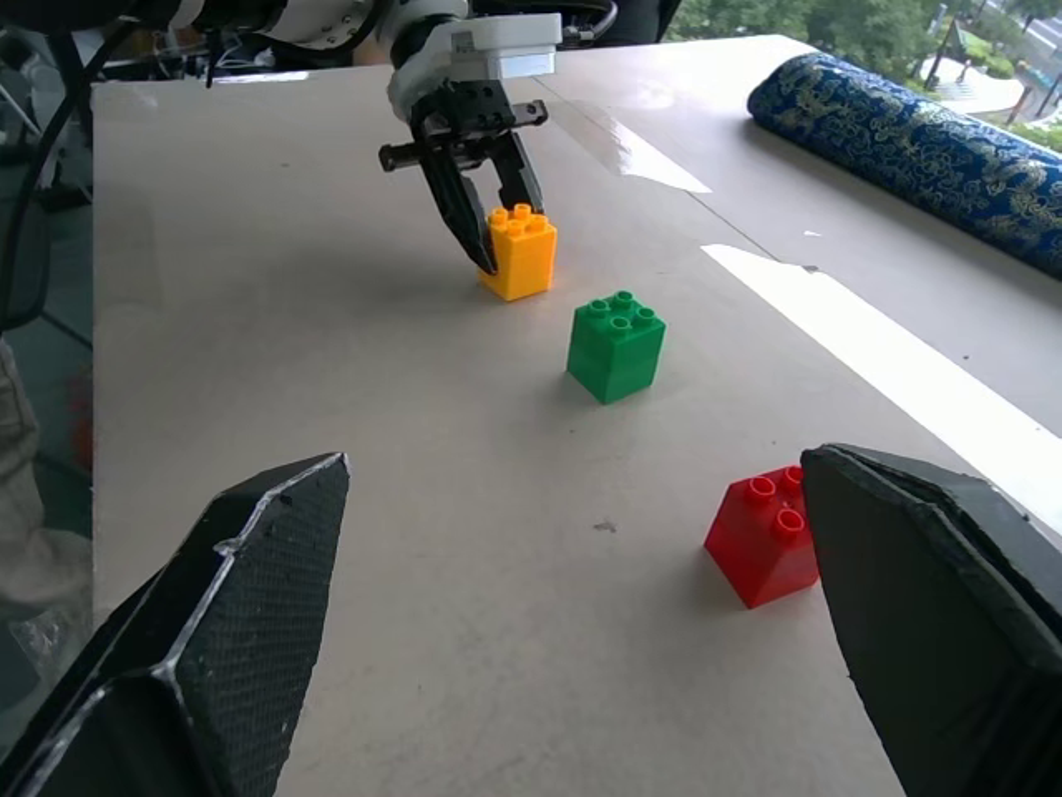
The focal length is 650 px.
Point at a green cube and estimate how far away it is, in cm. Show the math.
Location: (618, 336)
Edge pixels: (607, 401), (624, 291)
Size in pixels = √((624 − 607)² + (401 − 291)²) = 111 px
Actual size ≈ 4.9 cm
Distance = focal length × actual size / size in pixels = 650 × 4.9 / 111 = 28.7 cm
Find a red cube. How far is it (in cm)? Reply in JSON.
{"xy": [757, 540], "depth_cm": 21.2}
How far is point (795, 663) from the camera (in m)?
0.209
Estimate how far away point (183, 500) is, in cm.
24.4
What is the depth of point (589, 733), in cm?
19.2
